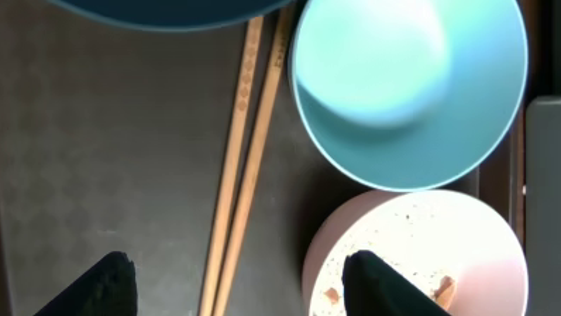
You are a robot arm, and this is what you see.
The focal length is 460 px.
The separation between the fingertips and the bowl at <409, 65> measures 20.2cm.
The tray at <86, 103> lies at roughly 23.3cm from the camera.
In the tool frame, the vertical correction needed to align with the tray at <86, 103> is 2.6cm down.
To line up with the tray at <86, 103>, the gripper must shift left.
